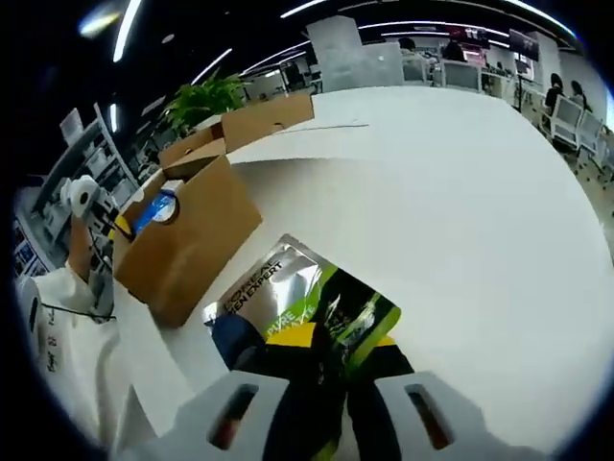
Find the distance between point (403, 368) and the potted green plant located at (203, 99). About 93.8 centimetres
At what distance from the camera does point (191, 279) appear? About 15.7 centimetres
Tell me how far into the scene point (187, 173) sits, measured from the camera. About 24.2 centimetres
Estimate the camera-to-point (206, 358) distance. About 12.6 centimetres
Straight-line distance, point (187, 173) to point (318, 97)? About 82.2 centimetres
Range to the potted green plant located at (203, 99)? About 56.8 centimetres
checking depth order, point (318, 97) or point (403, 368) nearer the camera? Point (403, 368)
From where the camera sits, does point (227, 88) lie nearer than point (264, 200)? Nope
